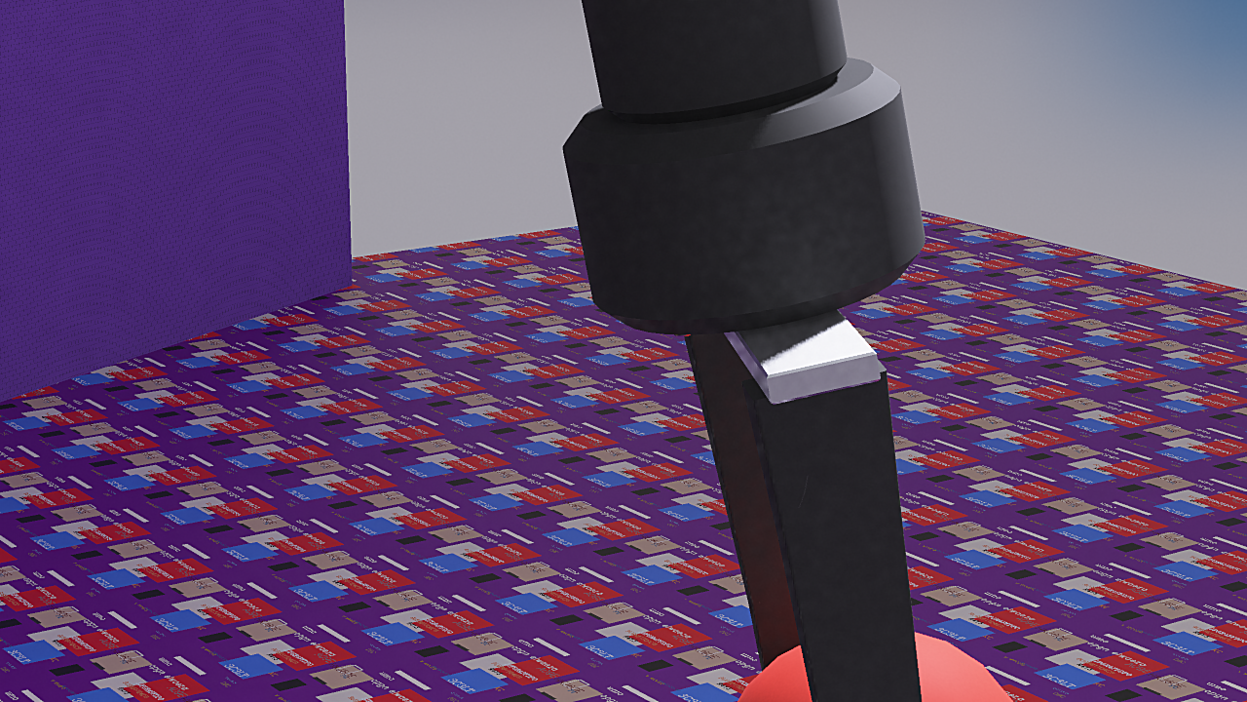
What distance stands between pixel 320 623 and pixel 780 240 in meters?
3.38

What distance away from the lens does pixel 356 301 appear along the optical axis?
5.79m

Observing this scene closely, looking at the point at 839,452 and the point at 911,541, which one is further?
the point at 911,541

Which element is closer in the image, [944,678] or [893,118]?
[893,118]

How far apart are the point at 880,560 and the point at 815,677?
0.093 feet

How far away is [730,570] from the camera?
4.08 meters

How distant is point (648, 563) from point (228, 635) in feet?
2.18

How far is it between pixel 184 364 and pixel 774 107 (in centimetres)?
482.3

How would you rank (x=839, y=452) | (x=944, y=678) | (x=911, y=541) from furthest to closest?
(x=911, y=541), (x=944, y=678), (x=839, y=452)

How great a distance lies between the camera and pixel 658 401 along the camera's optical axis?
16.446 feet

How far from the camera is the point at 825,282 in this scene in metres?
0.55

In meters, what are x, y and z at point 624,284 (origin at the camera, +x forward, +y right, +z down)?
(0.559, 0.000, -0.014)

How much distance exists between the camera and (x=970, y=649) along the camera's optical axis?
3755 millimetres

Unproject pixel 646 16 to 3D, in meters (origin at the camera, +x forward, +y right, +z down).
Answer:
(0.544, 0.005, -0.067)

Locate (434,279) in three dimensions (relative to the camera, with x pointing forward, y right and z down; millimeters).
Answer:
(6000, -415, -157)

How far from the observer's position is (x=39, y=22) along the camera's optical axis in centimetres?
499.6

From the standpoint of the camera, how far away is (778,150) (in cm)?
53.9

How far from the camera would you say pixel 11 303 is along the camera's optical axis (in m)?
5.02

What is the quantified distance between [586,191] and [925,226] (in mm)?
6017

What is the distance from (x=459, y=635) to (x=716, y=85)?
3.31m

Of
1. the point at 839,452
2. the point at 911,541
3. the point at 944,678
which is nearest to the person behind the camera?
the point at 839,452

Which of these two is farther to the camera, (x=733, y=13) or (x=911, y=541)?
(x=911, y=541)

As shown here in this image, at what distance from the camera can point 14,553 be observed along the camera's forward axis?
4.18 metres
